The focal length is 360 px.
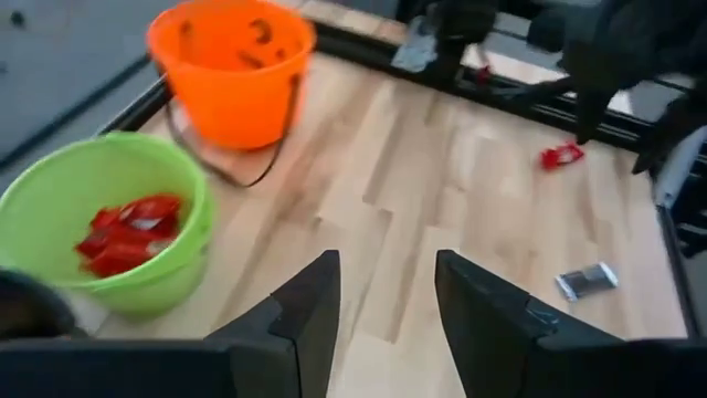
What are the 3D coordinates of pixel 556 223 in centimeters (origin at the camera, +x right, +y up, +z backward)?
(26.8, -2.9, -47.7)

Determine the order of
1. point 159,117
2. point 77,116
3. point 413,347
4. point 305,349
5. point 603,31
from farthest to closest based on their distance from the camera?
point 77,116 > point 159,117 > point 413,347 > point 603,31 > point 305,349

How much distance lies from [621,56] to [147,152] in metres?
0.37

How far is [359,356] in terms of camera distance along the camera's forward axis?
34.8 cm

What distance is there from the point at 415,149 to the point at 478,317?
46.7 centimetres

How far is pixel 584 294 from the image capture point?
41.5cm

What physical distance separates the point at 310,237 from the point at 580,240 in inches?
13.79

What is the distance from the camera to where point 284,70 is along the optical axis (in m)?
0.39

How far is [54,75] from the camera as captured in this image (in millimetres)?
1742

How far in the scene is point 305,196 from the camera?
452 mm

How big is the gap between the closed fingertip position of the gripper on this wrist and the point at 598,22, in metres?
0.20

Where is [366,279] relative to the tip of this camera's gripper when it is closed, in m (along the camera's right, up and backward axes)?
(0.001, -0.066, -0.287)

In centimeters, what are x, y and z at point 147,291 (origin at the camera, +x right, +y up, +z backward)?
(-16.4, -6.9, -27.8)

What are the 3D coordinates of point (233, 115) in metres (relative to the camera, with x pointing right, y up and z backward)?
(-0.142, 0.100, -0.411)

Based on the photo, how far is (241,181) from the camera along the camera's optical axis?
45.2cm

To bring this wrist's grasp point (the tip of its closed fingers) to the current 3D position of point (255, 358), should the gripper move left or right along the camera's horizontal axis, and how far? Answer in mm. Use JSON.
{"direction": "left", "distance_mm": 22}

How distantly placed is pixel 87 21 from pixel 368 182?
2422mm

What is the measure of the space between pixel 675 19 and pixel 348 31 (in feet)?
1.81

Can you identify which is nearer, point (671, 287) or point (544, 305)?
point (544, 305)

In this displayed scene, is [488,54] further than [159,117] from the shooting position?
Yes

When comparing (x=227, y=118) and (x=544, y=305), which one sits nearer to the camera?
(x=544, y=305)

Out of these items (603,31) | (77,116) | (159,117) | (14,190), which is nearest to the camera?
(603,31)

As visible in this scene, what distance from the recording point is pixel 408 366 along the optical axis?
0.35 metres

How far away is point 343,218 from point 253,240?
0.355 ft

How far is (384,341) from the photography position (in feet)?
1.18

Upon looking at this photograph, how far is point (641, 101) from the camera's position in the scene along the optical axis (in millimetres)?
662

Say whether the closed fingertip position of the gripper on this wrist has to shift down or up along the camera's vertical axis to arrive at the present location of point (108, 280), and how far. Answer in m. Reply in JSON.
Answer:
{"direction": "down", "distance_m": 0.035}
